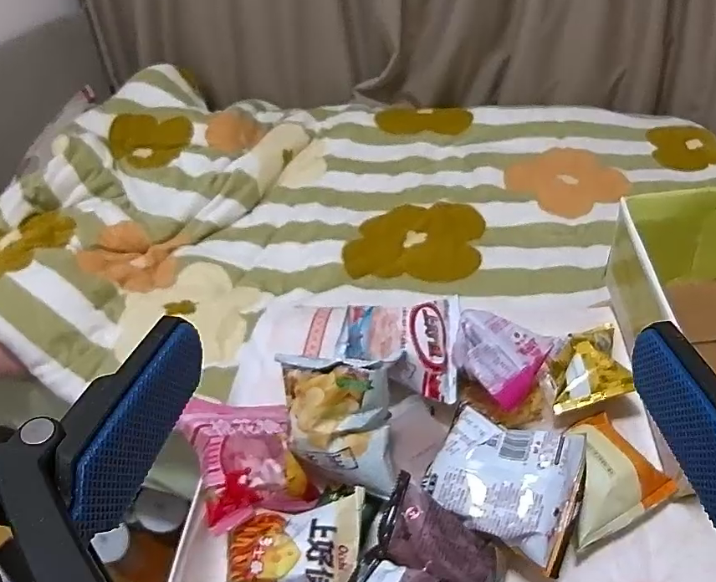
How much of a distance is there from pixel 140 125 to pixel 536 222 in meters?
1.011

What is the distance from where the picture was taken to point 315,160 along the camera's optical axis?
124.2 cm

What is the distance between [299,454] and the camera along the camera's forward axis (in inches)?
15.94

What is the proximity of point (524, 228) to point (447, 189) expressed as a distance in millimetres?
210

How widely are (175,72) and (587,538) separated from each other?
1552 millimetres

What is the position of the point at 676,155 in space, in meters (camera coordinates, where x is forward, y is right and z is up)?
(1.120, 0.824, 0.322)

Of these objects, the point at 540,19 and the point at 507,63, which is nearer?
the point at 540,19

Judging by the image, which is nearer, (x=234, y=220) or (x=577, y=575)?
(x=577, y=575)

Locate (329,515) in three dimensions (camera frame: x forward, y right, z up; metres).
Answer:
(0.354, -0.025, -0.166)

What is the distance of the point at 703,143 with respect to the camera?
113.5 centimetres

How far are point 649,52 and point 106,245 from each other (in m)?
1.587

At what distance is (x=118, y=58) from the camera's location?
1517 mm

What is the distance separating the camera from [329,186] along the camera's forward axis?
1.166 m

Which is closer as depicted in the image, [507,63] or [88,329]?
[88,329]

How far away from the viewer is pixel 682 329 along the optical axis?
504 mm

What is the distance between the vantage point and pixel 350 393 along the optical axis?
0.395 meters

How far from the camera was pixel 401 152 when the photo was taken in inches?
49.31

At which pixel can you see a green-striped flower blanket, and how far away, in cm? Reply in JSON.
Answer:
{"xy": [386, 201], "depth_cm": 110.4}
